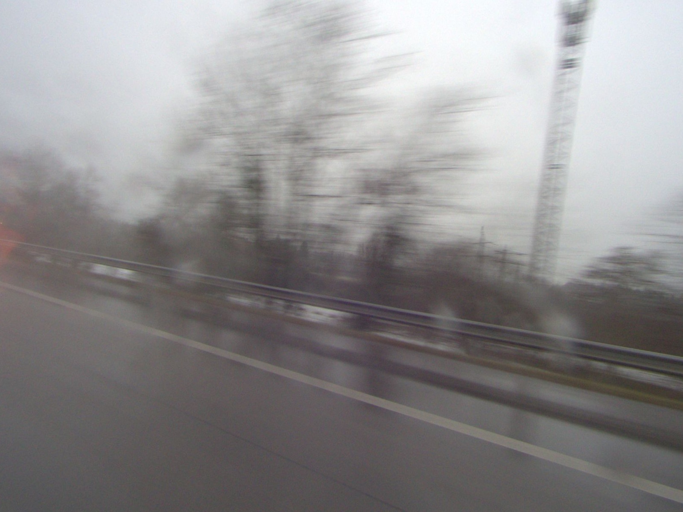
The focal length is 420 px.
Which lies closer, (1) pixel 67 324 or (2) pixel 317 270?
(1) pixel 67 324

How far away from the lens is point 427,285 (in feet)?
42.5

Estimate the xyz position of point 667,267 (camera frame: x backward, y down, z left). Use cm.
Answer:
(-1257, 33, -995)

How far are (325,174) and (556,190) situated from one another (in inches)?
277

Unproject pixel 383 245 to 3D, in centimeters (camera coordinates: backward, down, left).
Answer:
(-1401, -32, -140)

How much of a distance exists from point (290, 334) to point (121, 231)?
1870 cm

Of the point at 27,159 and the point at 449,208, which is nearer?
the point at 449,208

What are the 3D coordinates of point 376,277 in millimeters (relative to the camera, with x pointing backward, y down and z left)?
(-14448, 711, -1198)

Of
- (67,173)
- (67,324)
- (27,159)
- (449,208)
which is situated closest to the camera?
(67,324)

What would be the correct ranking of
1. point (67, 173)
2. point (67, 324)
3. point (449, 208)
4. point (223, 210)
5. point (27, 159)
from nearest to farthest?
point (67, 324)
point (449, 208)
point (223, 210)
point (27, 159)
point (67, 173)

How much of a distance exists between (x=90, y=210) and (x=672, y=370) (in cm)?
3332

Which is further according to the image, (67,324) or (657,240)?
(657,240)

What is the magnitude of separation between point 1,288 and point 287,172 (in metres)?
11.3

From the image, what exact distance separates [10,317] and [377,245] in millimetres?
9648

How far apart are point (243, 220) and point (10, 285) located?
8400mm

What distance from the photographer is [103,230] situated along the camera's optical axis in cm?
2763

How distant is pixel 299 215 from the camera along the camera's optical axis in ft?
53.6

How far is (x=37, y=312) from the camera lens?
7775mm

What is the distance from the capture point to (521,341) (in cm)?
804

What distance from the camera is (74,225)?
28614 mm

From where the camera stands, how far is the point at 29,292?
27.3ft

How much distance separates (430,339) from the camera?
12.9 meters

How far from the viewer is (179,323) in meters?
13.8
